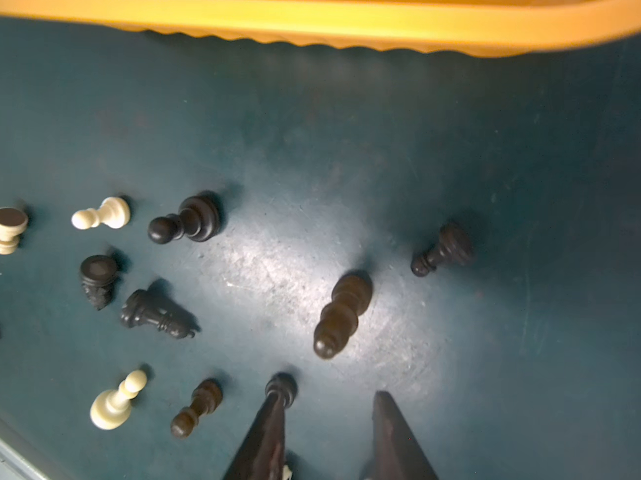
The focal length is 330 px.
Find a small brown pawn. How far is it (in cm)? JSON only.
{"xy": [349, 303], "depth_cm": 13.4}
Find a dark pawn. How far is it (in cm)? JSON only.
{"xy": [455, 247], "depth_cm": 12.7}
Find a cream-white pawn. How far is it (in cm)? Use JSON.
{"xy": [110, 411], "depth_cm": 19.7}
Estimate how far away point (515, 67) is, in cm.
12.0
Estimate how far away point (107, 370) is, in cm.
21.4
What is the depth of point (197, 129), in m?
0.16
